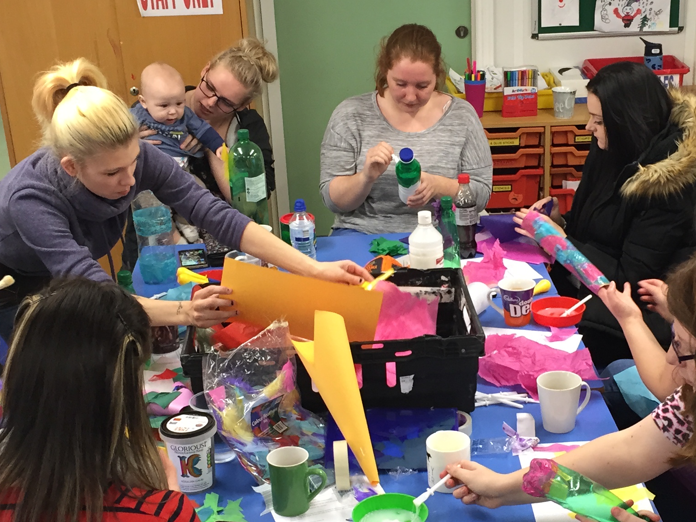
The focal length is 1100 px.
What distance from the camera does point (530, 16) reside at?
5.36m

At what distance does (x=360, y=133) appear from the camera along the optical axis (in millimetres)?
3837

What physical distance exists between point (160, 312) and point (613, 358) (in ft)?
4.53

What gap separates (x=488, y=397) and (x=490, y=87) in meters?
2.94

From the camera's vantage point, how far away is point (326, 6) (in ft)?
17.7

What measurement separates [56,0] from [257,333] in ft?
8.92

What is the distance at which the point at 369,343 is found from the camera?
2264 mm

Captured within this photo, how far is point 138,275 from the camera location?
3230 millimetres

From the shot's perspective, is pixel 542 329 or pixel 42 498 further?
pixel 542 329

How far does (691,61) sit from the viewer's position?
5392mm

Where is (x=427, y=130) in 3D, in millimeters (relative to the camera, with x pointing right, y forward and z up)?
(276, 3805, 447)

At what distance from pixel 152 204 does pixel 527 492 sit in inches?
73.7

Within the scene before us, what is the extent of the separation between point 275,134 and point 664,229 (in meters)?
2.63

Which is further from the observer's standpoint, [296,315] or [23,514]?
[296,315]

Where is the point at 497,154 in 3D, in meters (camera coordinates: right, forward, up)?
(0.70, 5.10, 0.49)

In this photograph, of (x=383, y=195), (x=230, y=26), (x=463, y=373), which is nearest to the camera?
(x=463, y=373)

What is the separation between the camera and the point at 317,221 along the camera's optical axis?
5.43m

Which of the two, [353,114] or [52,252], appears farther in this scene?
[353,114]

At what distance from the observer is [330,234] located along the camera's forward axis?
371 cm

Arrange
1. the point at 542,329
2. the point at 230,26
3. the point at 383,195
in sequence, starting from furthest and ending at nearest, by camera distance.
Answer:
1. the point at 230,26
2. the point at 383,195
3. the point at 542,329

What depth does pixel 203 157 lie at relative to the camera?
4.05 metres

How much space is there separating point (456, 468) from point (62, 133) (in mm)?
1372

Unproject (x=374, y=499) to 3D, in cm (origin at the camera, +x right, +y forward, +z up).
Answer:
(5, 208, -46)
